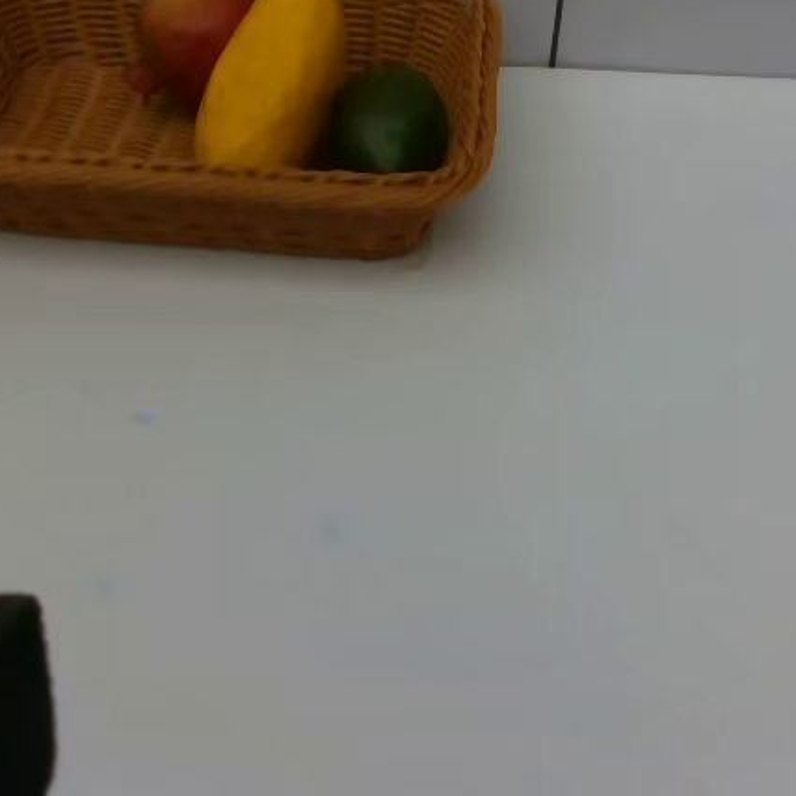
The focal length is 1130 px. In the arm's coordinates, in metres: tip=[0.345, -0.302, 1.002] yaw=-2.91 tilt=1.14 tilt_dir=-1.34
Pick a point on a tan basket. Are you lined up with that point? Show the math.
Tan basket: at (32, 183)
Spot straight below the gripper: below the image
Error right in the image ≈ -0.156 m
Error up in the image ≈ 0.338 m
Image right, in the arm's axes = (cos(yaw), sin(yaw)) = (cos(-2.91), sin(-2.91)) = (-0.973, -0.230)
Image up, in the arm's axes = (-sin(yaw), cos(yaw)) = (0.230, -0.973)
Move = error right × image right + error up × image up = -0.156 × (-0.973, -0.230) + 0.338 × (0.230, -0.973) = (0.230, -0.293) m
New position = tip + move = (0.345, -0.302) + (0.230, -0.293) = (0.575, -0.595) m
Distance to move = √(0.230² + (-0.293)²) = 0.372 m
Lined up (within 0.02 m)? 0.372 ≥ 0.02, so no
